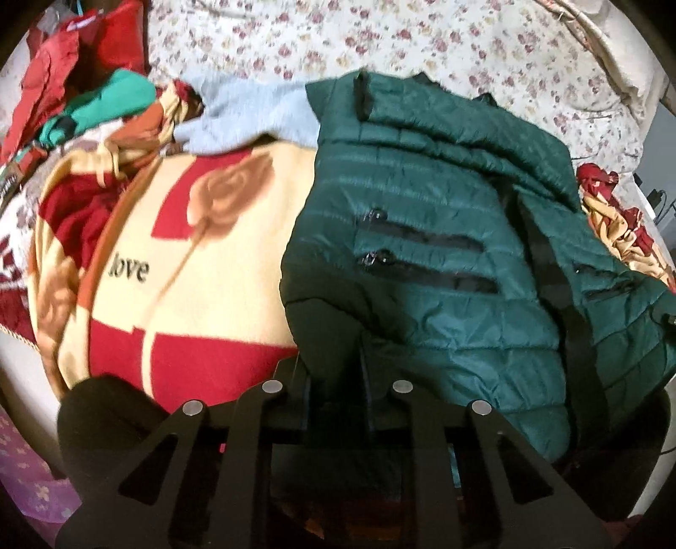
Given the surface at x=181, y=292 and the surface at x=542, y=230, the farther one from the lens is the surface at x=542, y=230.
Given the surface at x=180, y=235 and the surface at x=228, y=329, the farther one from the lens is the surface at x=180, y=235.
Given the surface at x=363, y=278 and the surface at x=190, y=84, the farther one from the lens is the surface at x=190, y=84.
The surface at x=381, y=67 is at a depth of 367 mm.
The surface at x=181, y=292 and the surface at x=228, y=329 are 54 mm apart.
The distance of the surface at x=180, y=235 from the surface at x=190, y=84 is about 354 mm.
